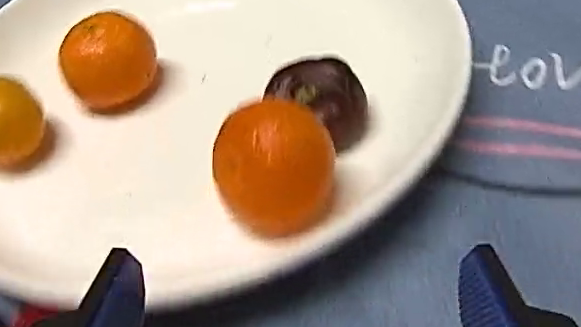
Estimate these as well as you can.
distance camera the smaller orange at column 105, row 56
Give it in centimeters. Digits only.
26
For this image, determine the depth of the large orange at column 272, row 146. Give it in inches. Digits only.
8
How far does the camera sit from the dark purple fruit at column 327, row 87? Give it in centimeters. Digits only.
24
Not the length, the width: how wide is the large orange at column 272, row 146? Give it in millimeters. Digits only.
42
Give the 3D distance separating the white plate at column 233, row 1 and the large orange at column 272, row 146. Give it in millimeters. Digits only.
159
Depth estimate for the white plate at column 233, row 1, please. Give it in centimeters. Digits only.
34
